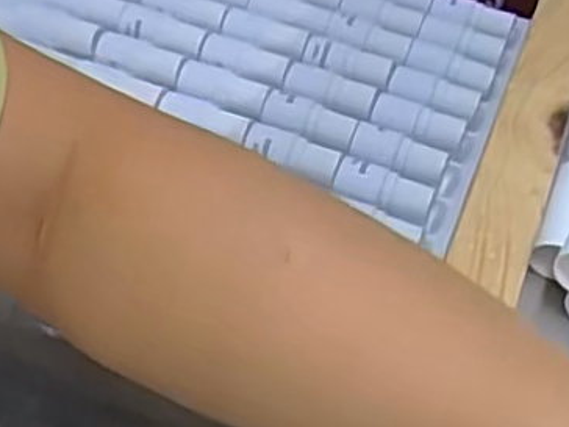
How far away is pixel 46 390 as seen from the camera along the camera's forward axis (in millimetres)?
637

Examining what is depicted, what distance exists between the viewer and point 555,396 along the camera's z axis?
0.734ft

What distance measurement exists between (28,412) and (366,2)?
1.193 ft

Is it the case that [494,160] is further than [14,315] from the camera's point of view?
No

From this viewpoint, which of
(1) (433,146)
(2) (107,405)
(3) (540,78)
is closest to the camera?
(3) (540,78)

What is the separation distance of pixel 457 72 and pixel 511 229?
27.5 cm

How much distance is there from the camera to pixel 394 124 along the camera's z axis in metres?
0.575

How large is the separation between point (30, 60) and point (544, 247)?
0.194 metres

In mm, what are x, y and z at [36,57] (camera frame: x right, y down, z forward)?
(-73, -46, 283)

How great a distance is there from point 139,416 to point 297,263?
40.5 centimetres

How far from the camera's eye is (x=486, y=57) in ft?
2.048

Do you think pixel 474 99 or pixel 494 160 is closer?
pixel 494 160

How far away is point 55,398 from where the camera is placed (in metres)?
0.639

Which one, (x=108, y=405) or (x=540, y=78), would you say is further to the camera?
(x=108, y=405)

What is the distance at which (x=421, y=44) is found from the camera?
2.057ft

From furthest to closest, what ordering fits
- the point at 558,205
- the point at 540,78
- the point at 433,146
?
the point at 433,146
the point at 540,78
the point at 558,205

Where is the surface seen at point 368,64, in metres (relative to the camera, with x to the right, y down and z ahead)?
(0.053, -0.093, 0.605)

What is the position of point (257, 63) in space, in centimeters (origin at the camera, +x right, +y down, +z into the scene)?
(-1.7, -9.3, 59.4)

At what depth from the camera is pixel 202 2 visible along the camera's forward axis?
63.2 cm

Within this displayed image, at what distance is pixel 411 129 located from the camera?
1.874 feet

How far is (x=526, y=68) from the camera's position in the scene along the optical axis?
0.412 meters

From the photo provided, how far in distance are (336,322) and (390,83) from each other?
0.376m

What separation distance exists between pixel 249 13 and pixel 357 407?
0.430m
